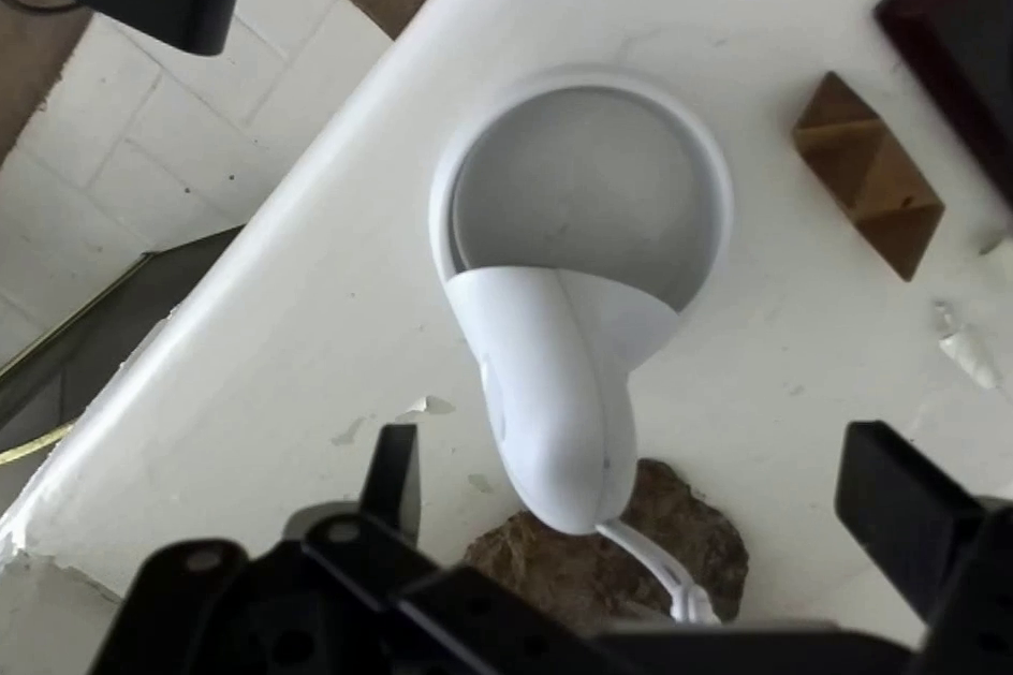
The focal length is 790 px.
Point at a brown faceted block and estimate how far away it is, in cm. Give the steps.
Pixel: (866, 178)
Edges: (811, 99), (926, 250)
Span in the image = √((926 − 811)² + (250 − 99)²) = 190 px
Actual span ≈ 5.9 cm
Distance = focal length × actual span ÷ span in the image = 790 × 5.9 ÷ 190 = 24.5 cm
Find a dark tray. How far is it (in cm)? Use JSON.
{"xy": [974, 131], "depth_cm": 23.4}
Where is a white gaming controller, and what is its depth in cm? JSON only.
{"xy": [558, 399], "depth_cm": 17.2}
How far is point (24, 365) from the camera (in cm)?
124.0
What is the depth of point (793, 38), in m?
0.228
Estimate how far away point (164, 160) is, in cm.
155.8
